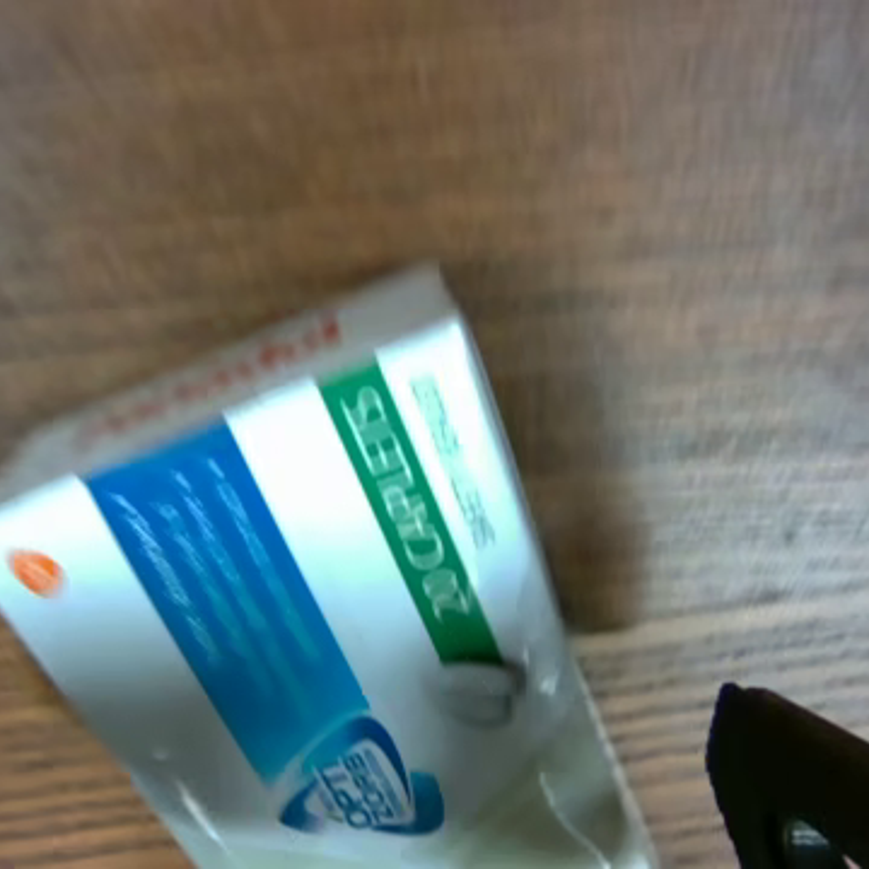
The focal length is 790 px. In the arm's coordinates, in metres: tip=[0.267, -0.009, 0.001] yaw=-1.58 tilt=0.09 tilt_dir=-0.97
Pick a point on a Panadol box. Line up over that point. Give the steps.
Panadol box: pixel (247, 546)
Spot straight below the gripper: (353, 719)
Offset right in the picture: about -0.010 m
Offset up in the picture: about 0.032 m
Picture right, in the arm's axes = (cos(yaw), sin(yaw)) = (cos(-1.58), sin(-1.58)) = (-0.009, -1.000)
Picture up, in the arm's axes = (-sin(yaw), cos(yaw)) = (1.000, -0.009)
Move = offset right * picture right + offset up * picture up = -0.010 * (-0.009, -1.000) + 0.032 * (1.000, -0.009) = (0.032, 0.010) m
Target = tip + move = (0.267, -0.009) + (0.032, 0.010) = (0.299, 0.001) m
Length of the move = sqrt(0.032^2 + 0.010^2) = 0.034 m
Lined up already (within 0.02 m)? 0.034 >= 0.02, so no
